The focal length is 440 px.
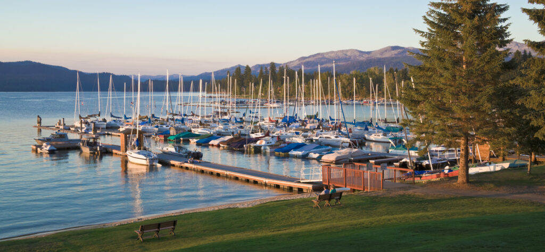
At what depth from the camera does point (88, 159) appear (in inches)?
2035

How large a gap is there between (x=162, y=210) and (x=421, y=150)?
15.9m

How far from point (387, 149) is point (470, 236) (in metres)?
47.4

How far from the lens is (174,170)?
43.5 meters

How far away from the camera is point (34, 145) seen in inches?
2309

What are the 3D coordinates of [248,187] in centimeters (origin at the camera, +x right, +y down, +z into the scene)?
(-188, 475, 3453)

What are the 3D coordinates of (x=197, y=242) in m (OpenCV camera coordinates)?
(-2.52, 3.91, 14.98)

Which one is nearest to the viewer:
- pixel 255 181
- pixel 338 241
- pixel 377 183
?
pixel 338 241

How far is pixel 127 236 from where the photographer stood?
1748 cm

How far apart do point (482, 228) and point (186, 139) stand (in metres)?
60.8

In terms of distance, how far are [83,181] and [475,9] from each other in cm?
3229

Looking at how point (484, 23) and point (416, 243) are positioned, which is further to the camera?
point (484, 23)

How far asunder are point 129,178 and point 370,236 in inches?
1220

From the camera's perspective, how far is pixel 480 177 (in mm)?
26688

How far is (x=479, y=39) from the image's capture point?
23.1 m

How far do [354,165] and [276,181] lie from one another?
671 cm

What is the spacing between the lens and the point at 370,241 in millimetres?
12047

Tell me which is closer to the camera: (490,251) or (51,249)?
(490,251)

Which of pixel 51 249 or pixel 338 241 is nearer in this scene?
pixel 338 241

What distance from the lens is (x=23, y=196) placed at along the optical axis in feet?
104

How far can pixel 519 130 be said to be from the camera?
77.5ft

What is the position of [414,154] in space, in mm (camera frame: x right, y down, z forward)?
(14899, 3008, 46562)

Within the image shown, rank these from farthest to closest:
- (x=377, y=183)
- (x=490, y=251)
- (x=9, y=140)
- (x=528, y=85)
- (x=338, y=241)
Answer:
(x=9, y=140), (x=377, y=183), (x=528, y=85), (x=338, y=241), (x=490, y=251)
